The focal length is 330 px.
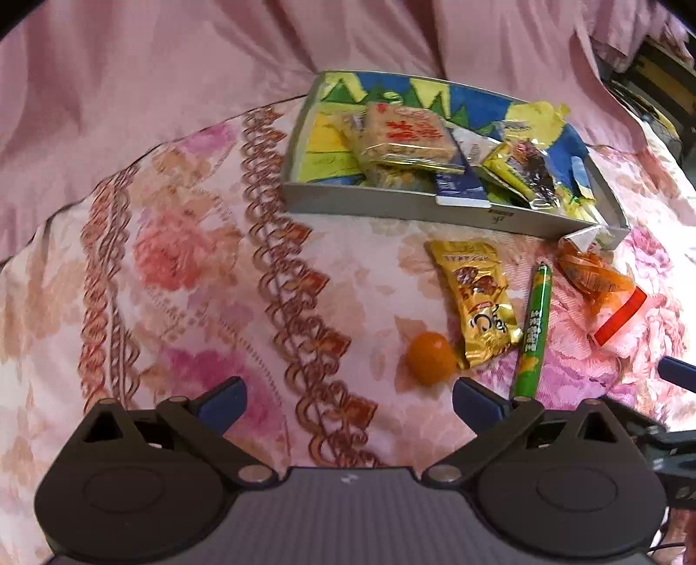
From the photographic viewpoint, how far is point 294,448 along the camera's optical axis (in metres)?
0.18

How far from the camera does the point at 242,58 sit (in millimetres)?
365

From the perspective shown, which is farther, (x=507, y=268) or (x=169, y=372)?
(x=507, y=268)

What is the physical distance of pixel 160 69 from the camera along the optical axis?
0.31m

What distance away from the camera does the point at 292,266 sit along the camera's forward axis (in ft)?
0.78

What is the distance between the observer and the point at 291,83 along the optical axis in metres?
0.39

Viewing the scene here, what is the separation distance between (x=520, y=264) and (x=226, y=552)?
0.932 feet

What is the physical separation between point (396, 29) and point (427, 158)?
13.85 inches

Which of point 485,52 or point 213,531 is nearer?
point 213,531

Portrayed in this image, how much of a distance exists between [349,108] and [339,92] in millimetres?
41

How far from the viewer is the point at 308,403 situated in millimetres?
190

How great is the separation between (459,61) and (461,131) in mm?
229

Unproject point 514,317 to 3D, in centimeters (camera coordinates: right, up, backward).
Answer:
(12.7, -1.2, -22.6)

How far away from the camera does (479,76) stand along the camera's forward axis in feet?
1.38

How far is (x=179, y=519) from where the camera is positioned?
0.04m

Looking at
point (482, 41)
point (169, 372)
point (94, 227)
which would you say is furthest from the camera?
point (482, 41)

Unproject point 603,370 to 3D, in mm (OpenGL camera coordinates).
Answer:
(207, -56, -201)

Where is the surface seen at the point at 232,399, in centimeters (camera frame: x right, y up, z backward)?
(-4.6, -3.7, -11.5)

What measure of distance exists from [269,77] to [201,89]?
10.5 cm

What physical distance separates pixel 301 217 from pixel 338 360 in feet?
0.42

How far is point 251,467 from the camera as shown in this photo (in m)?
0.06

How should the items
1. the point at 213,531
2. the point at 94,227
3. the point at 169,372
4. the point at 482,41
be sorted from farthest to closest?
the point at 482,41 → the point at 94,227 → the point at 169,372 → the point at 213,531
